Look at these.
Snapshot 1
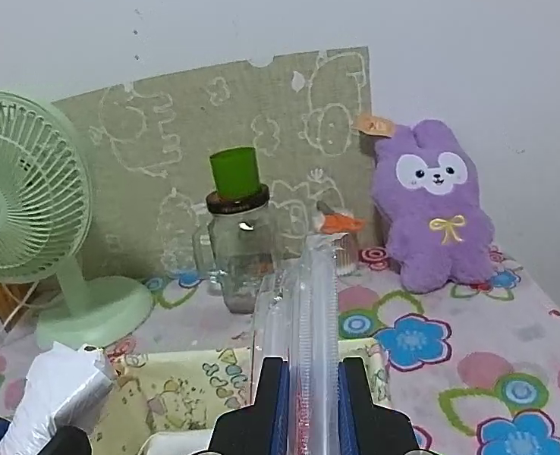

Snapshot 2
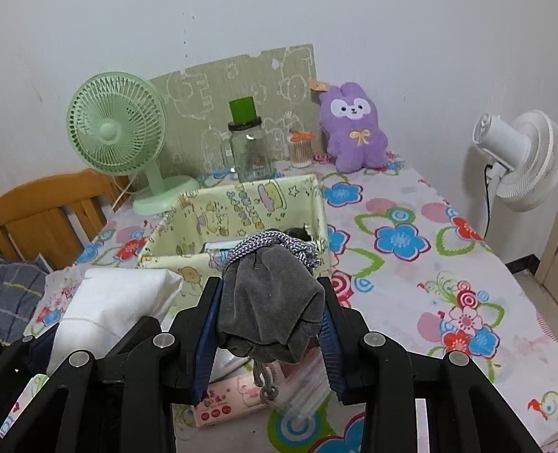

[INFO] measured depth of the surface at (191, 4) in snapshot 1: 21.5 in
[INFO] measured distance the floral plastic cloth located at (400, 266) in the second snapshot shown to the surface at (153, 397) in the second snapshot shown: 13.2 in
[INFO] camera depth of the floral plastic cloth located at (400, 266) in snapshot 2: 13.2 in
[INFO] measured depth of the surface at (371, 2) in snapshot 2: 19.9 in
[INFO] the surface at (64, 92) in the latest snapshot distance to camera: 22.5 in
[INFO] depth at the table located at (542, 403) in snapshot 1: 12.8 in
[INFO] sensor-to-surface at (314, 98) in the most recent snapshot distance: 25.4 in
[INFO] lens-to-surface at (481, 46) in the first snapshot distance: 22.2 in
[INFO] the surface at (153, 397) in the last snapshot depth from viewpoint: 2.1 in
